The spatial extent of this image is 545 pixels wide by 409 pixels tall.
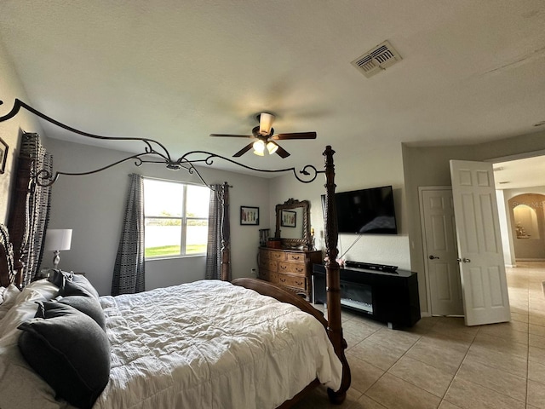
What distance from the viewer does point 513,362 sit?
87.6 inches

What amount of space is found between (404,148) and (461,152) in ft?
3.09

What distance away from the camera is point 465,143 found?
3.52m

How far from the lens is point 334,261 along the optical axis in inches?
72.6

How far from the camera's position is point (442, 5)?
134 centimetres

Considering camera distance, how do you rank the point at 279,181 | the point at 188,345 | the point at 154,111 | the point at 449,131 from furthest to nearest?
the point at 279,181, the point at 449,131, the point at 154,111, the point at 188,345

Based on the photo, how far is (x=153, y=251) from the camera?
13.6 feet

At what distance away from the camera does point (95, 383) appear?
0.95 metres

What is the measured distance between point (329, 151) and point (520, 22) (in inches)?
56.3

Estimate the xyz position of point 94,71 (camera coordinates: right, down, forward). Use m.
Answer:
(-1.51, -1.13, 1.89)

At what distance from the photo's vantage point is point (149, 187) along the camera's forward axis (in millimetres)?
4227

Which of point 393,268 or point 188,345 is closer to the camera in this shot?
point 188,345

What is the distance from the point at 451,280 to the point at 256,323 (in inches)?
135

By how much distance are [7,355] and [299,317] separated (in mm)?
1533

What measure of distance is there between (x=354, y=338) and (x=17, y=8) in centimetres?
415

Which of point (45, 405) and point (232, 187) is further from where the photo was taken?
point (232, 187)

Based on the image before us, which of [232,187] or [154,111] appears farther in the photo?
[232,187]

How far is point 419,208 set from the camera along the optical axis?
3.62 m

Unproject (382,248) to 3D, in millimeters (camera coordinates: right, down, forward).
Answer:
(1810, 720, 3637)

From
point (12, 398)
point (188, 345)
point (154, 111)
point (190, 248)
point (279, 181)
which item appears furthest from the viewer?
point (279, 181)

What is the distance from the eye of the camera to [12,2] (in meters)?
1.32

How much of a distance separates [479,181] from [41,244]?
6.11m

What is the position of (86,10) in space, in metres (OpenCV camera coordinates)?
(-1.14, -1.19, 1.36)
